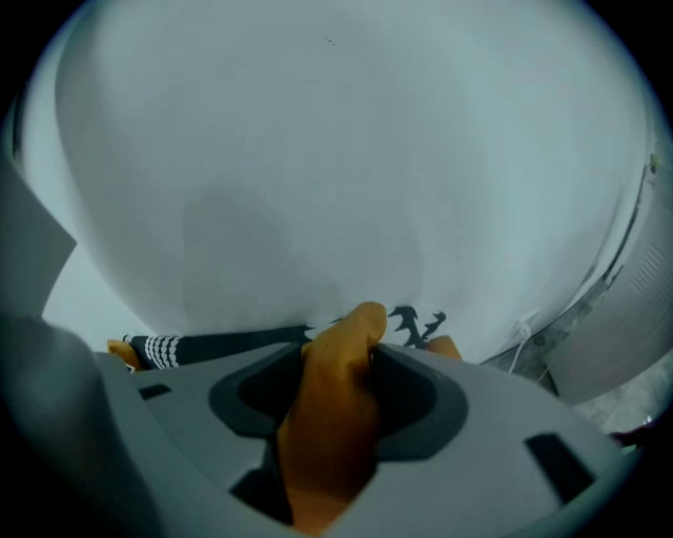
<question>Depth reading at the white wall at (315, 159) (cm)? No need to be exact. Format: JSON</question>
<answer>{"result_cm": 10}</answer>
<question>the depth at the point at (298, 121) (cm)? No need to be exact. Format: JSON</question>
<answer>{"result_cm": 9}</answer>
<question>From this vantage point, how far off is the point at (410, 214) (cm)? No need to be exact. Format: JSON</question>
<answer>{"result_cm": 12}</answer>
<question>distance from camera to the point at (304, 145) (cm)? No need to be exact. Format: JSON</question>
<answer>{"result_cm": 9}</answer>
